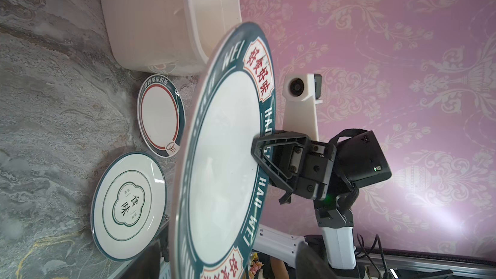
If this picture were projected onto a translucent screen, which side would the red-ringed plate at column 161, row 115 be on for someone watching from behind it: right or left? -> right
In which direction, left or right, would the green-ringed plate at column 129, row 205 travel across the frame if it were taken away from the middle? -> left
